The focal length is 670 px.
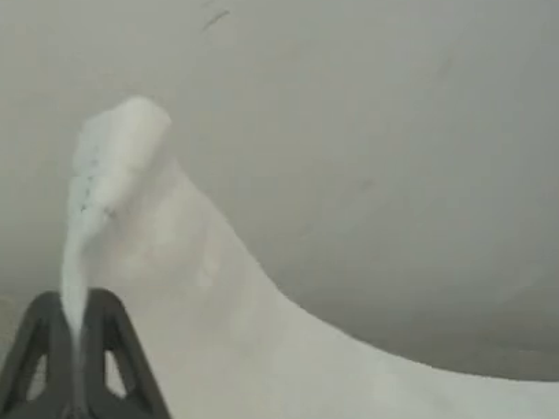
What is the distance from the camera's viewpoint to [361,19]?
0.383 metres

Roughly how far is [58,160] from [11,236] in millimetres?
72

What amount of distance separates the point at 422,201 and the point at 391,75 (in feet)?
0.372

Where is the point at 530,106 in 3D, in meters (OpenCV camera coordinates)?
(0.146, -0.062, 0.461)

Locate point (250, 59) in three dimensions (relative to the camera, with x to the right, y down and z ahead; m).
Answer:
(-0.017, -0.081, 0.381)

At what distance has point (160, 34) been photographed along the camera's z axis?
0.355 m

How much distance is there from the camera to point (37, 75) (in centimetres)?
35.0

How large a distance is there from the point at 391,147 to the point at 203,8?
160mm

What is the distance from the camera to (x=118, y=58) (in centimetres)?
35.7

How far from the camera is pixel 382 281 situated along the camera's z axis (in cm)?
55.3

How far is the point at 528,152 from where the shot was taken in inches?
19.28

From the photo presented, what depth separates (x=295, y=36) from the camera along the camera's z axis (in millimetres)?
379

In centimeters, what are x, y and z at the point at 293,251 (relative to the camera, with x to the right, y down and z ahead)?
(0.8, 3.1, 50.5)

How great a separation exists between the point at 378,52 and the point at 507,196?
0.554ft

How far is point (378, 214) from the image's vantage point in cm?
49.8

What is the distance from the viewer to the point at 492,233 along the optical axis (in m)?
0.541
